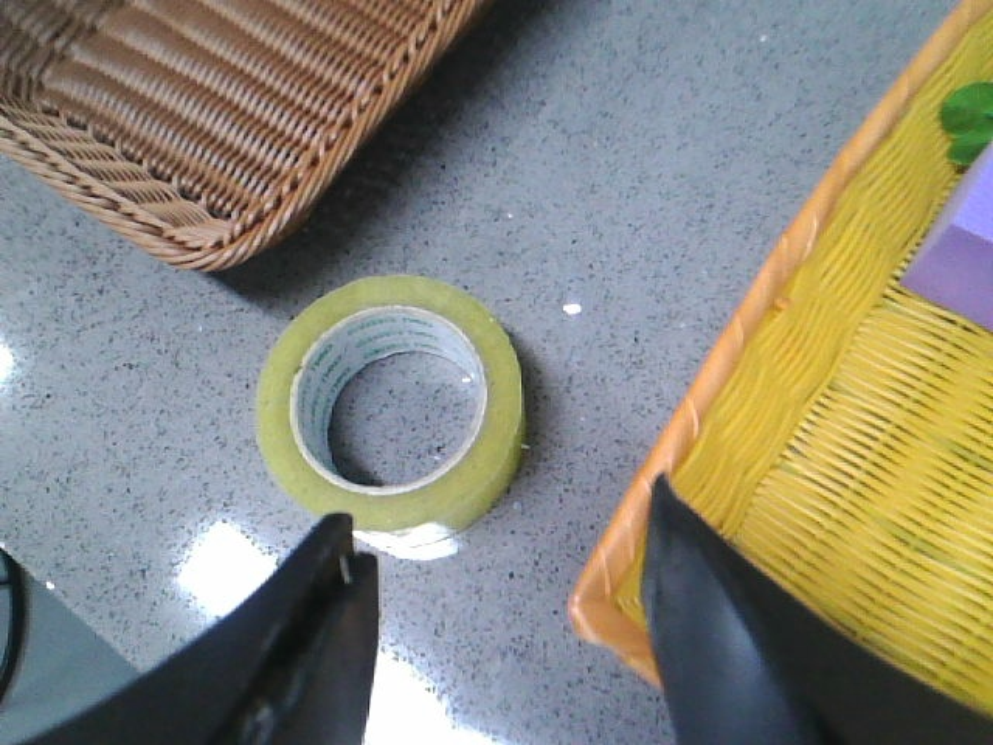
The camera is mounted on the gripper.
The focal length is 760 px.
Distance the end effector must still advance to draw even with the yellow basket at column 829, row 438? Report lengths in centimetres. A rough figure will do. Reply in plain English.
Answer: The approach-axis offset between the TCP and the yellow basket at column 829, row 438 is 20 cm.
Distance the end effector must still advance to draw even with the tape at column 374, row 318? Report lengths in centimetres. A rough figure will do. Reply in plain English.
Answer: The approach-axis offset between the TCP and the tape at column 374, row 318 is 22 cm.
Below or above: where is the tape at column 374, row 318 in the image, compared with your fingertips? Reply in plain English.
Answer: The tape at column 374, row 318 appears above the fingertips in the image.
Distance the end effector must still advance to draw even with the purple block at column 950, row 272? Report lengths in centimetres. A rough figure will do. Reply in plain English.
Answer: The approach-axis offset between the TCP and the purple block at column 950, row 272 is 22 cm.
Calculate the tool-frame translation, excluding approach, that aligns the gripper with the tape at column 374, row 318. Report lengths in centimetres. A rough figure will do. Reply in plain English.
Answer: To line the gripper up with the tape at column 374, row 318 in its own frame, it should move 6 cm to the left and 3 cm down.
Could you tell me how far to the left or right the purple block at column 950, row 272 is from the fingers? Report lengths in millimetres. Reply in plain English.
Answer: The left/right gap between the gripper fingers and the purple block at column 950, row 272 measures 188 mm to the right.
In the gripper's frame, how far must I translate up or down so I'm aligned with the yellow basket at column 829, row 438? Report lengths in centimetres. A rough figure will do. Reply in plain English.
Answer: For the arm to point straight at the yellow basket at column 829, row 438, its up/down shift in the tool frame is 8 cm down.
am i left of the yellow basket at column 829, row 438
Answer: Yep
